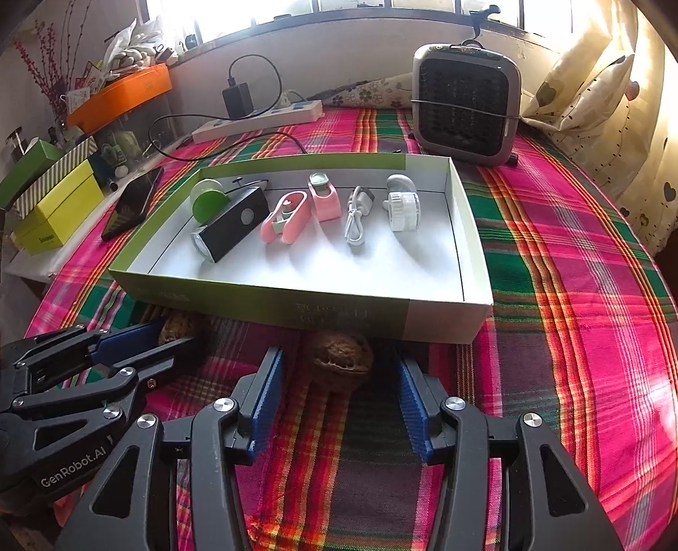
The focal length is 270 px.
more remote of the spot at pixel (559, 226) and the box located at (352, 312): the spot at pixel (559, 226)
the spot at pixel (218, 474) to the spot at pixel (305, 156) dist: 22.5cm
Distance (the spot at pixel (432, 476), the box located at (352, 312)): 8.4cm
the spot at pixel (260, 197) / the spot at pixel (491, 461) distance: 22.9cm
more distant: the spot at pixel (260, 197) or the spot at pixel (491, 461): the spot at pixel (260, 197)
